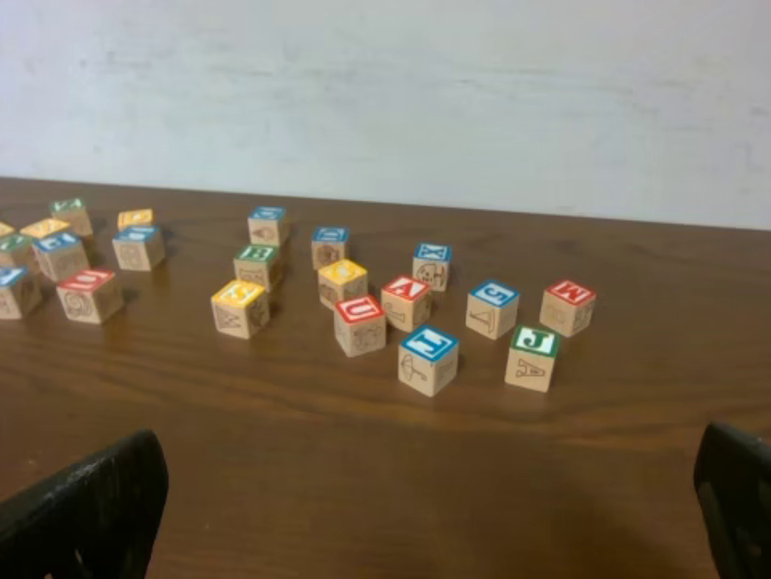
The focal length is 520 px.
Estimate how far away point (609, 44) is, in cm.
51.9
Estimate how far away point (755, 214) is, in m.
0.593
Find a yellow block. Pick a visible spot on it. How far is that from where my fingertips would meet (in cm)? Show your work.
Where the fingertips would meet: pixel (420, 478), depth ~ 9.5 cm
Yellow block: pixel (240, 291), depth ~ 39.1 cm
Forward = object depth - fingertip depth = 39.1 - 9.5 = 29.6 cm
Right of the fingertips ~ -13.6 cm
Down from the fingertips ~ -3.1 cm
Total distance = sqrt(forward**2 + right**2 + down**2) = sqrt(29.6**2 + (-13.6)**2 + (-3.1)**2) = 32.7 cm
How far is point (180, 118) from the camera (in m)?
0.598
